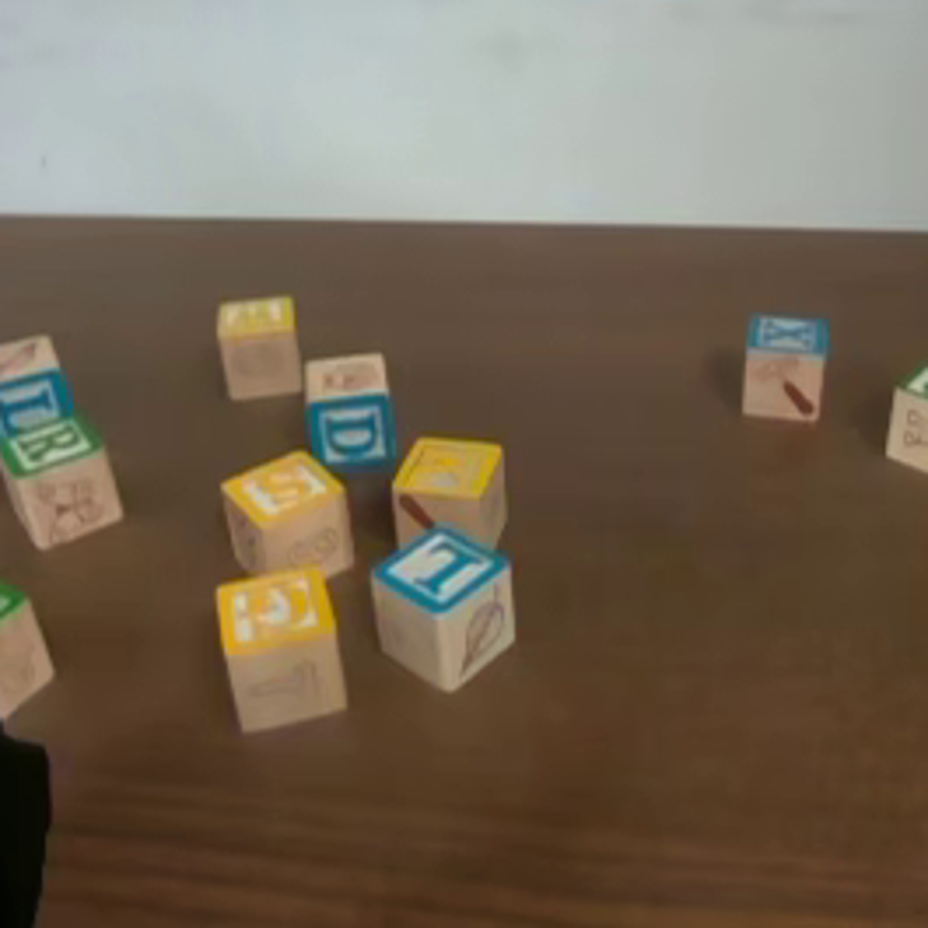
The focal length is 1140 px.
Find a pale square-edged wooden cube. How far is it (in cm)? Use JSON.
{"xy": [278, 621], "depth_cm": 31.4}
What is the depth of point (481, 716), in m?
0.324
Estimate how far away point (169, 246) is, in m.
0.618
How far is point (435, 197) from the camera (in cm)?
63.2
